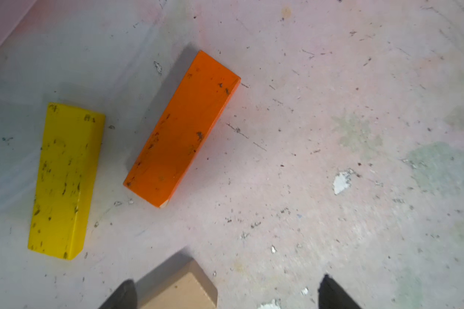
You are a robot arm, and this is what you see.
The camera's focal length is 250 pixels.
Is the orange block located at (209, 83) less than 14cm from the gripper's fingertips?
Yes.
Is the yellow block located at (73, 125) less than 9cm from the gripper's fingertips?
No.
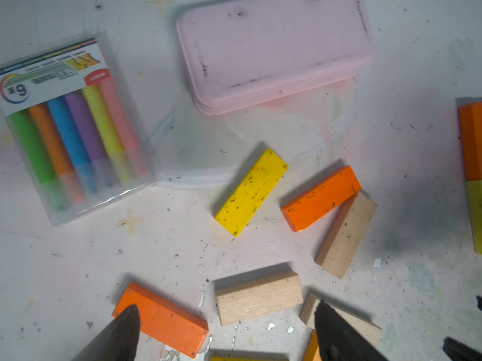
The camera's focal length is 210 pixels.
Is the orange block located at (167, 323) less than 9.8cm from the gripper's fingertips?
No.
Is the pink case located at (264, 48) less than 10cm from the gripper's fingertips?
No.
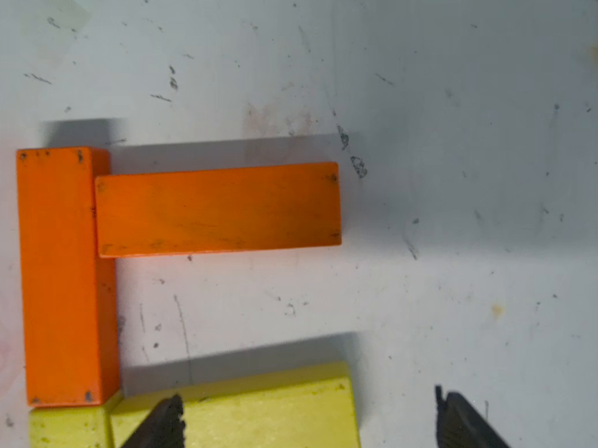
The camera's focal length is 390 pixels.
Is the yellow block located at (278, 421) less than 3cm from the gripper's fingertips?
No.
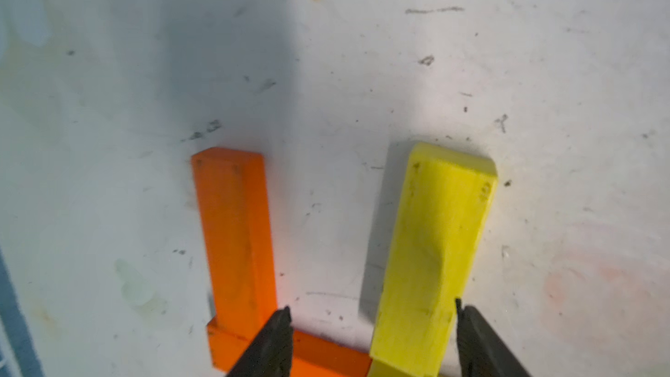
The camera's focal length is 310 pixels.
Is the orange bar located at (227, 171) less than 15cm from the gripper's fingertips?
Yes.
